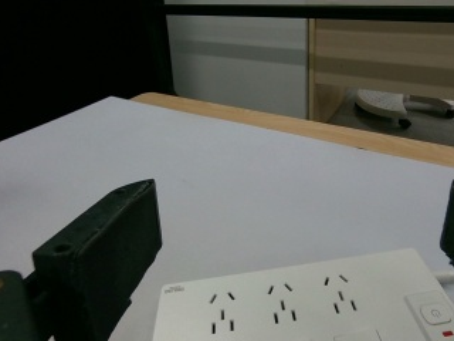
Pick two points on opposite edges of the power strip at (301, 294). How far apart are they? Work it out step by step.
Physical span ≈ 21.0 cm
Endpoints: (161, 294), (444, 294)
Span in pixels = 444 − 161 = 283 px
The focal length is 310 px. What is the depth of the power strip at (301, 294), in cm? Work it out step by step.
Distance from the camera = focal length × physical span ÷ span in pixels = 310 × 21.0 ÷ 283 = 23.0 cm
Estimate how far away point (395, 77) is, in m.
1.340
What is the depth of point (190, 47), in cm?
173.0
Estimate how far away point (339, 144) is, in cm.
48.3
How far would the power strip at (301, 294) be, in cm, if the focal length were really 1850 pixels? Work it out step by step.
Distance from the camera = focal length × physical span ÷ span in pixels = 1850 × 21.0 ÷ 283 = 137.3 cm
